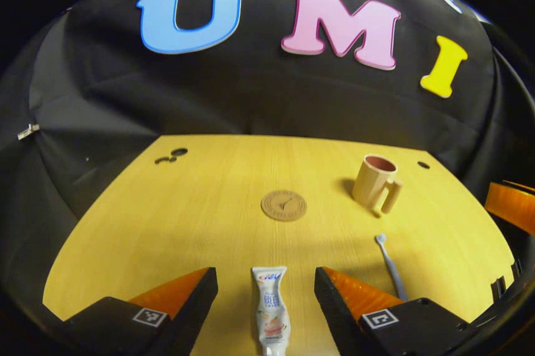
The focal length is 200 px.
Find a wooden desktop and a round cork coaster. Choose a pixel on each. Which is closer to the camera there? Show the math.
Wooden desktop: pixel (182, 222), depth ~ 34.4 cm
Round cork coaster: pixel (283, 205), depth ~ 40.0 cm
Compare the depths: 34.4 < 40.0
Answer: wooden desktop
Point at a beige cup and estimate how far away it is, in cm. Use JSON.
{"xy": [376, 176], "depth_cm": 33.7}
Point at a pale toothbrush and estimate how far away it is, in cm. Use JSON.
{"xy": [390, 267], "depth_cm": 25.6}
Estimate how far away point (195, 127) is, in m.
0.644
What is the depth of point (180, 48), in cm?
38.9
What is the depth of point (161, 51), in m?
0.382
